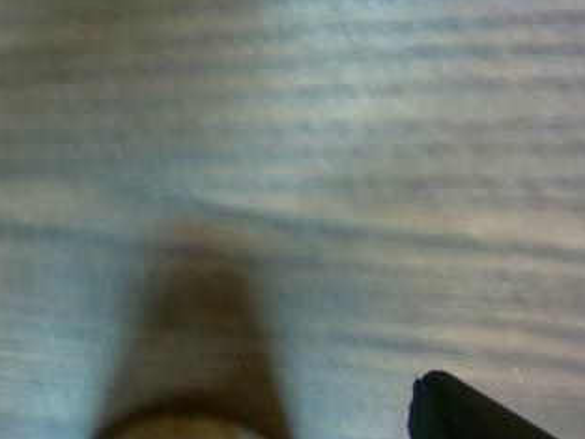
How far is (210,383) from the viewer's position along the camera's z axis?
0.17 meters

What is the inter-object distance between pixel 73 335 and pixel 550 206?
125 mm

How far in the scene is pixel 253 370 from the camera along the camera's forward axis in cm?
17.0

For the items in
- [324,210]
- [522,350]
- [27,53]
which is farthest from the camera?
[522,350]

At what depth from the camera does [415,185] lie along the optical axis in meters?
0.15

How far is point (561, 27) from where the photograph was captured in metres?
0.14

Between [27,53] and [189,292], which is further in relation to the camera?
[189,292]

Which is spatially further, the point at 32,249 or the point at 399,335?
the point at 399,335

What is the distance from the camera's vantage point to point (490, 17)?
142 millimetres

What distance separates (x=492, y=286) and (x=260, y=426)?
0.07m

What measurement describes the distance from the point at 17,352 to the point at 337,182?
0.321ft

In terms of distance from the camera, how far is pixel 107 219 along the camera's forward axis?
14.7cm

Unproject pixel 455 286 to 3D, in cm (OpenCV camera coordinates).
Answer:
(4.0, 1.7, 16.7)

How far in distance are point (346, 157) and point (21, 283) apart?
0.09 meters

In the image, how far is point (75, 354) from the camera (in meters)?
0.16

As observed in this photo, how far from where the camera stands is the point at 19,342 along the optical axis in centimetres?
15.8

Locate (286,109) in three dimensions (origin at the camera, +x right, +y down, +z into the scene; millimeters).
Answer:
(-2, -26, 143)

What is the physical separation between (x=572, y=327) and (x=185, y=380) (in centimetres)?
10.2

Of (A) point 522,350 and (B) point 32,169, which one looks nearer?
(B) point 32,169

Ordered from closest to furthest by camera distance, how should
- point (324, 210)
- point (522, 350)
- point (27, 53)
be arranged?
point (27, 53) → point (324, 210) → point (522, 350)

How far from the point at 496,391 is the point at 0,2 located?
162mm

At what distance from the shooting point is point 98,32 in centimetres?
13.0

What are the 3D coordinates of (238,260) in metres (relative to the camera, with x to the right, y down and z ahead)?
(-0.014, 0.010, 0.156)
